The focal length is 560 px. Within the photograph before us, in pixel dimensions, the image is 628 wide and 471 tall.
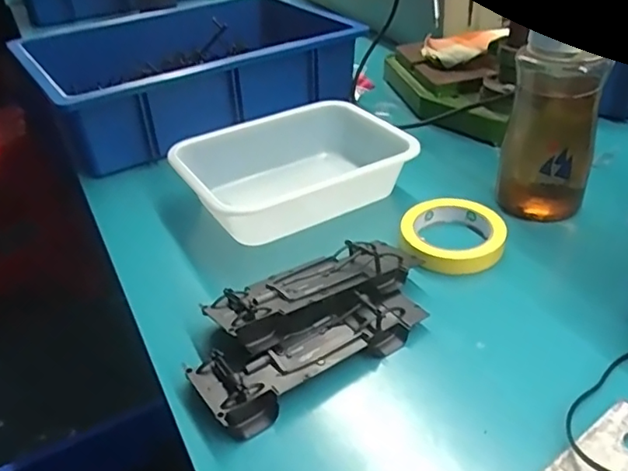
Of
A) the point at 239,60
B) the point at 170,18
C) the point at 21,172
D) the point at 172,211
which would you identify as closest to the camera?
the point at 172,211

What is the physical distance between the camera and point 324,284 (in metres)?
0.481

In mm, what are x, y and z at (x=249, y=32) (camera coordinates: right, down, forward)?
(-116, -368, 1018)

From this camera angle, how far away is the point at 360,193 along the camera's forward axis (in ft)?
2.002

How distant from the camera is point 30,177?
1.468 m

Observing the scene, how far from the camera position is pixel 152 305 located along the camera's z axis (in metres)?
0.509

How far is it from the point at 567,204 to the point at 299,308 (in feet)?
1.056

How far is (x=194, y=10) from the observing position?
36.41 inches

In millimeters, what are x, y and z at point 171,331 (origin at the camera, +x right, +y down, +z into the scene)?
(-124, 84, 490)

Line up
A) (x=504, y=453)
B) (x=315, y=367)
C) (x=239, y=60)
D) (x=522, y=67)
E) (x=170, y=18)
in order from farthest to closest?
(x=170, y=18) > (x=239, y=60) > (x=522, y=67) > (x=315, y=367) > (x=504, y=453)

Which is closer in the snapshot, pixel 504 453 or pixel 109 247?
pixel 504 453

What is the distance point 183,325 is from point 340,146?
0.340 m

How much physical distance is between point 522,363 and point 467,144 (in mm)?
375

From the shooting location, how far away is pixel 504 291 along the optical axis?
1.706ft

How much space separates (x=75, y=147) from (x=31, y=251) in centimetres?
89.2

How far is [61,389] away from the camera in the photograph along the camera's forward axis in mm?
1307

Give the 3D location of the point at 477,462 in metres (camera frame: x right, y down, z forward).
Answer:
(0.109, 0.151, 0.375)

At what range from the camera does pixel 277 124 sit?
67.0cm

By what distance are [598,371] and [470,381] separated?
0.318 feet

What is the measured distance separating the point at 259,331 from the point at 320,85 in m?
0.487

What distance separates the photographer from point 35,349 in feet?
4.215

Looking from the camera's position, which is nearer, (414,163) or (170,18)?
(414,163)

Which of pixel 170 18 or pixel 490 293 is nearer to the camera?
pixel 490 293
